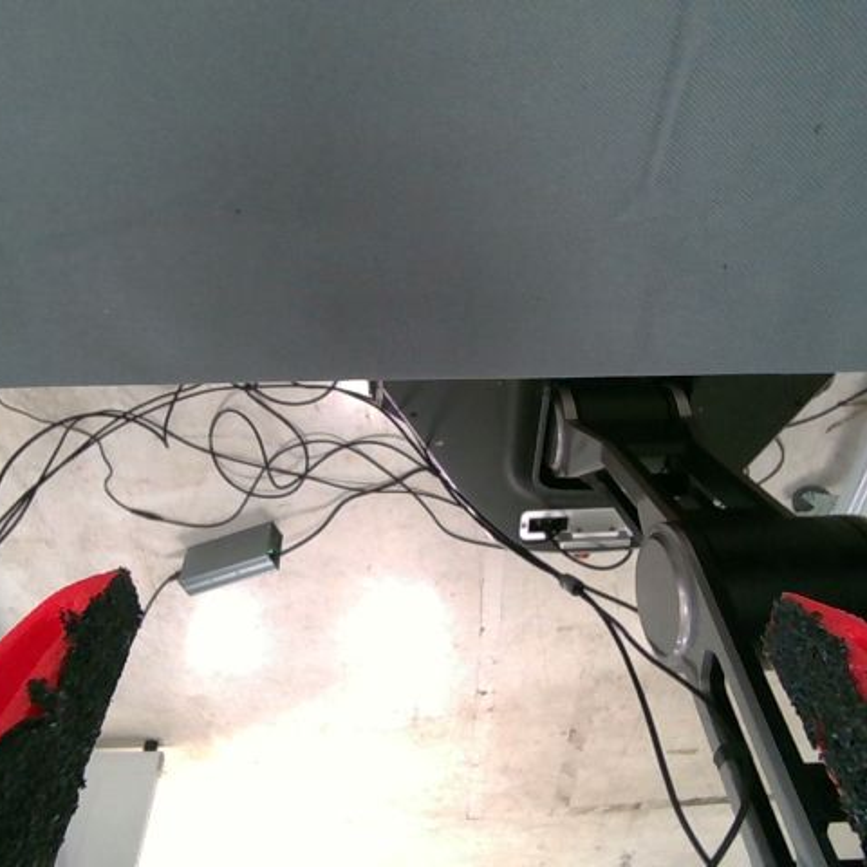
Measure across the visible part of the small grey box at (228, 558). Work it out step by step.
True size ≈ 21.9 cm
Edge pixels: (181, 573), (281, 543)
Apparent size = √((281 − 181)² + (573 − 543)²) = 104 px
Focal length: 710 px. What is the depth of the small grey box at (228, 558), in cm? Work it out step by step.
Distance = focal length × true size / apparent size = 710 × 21.9 / 104 = 149.5 cm
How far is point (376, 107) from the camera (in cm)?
19.7
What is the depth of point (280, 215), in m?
0.21
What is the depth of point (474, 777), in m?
2.09
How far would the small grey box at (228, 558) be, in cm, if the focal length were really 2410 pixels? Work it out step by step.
Distance = focal length × true size / apparent size = 2410 × 21.9 / 104 = 507.5 cm
